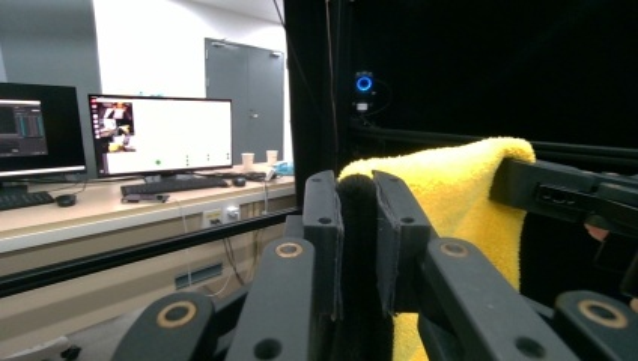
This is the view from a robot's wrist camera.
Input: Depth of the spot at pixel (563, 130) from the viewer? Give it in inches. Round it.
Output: 35
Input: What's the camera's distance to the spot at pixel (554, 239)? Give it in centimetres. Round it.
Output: 94
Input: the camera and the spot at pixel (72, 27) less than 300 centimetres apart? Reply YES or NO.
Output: YES
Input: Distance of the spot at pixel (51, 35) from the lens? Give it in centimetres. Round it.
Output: 140
